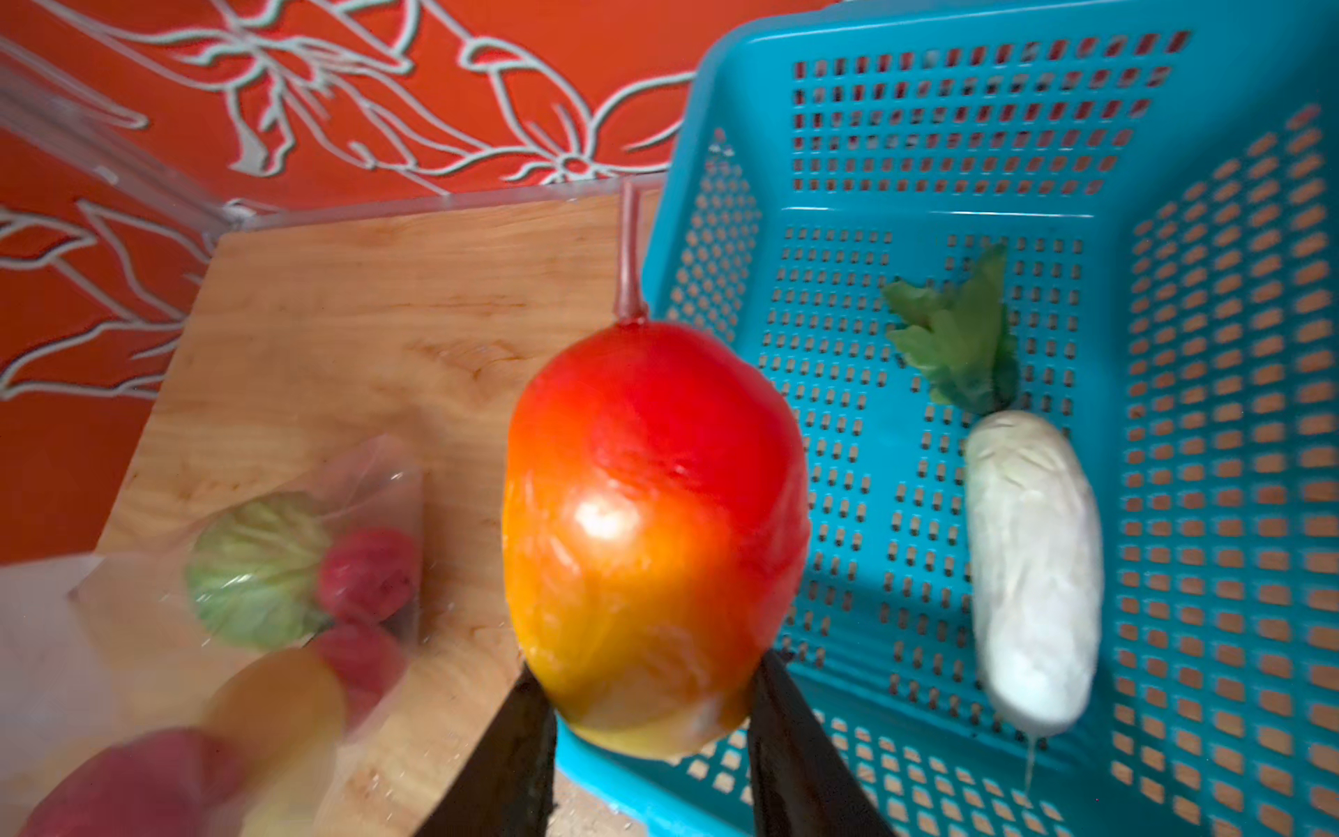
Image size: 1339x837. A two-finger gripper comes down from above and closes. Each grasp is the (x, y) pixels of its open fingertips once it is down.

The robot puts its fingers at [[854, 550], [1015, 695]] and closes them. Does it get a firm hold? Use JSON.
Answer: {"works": false, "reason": "finger_hits_object"}

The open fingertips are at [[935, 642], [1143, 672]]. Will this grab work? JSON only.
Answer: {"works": false, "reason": "blocked"}

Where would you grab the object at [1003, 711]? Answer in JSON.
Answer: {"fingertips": [[941, 560], [1109, 577]]}

